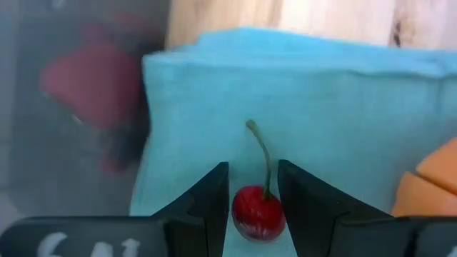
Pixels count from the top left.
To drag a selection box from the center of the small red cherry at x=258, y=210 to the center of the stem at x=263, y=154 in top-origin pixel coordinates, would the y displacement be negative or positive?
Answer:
negative
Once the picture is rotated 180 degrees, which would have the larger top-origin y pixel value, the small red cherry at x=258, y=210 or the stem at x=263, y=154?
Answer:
the stem
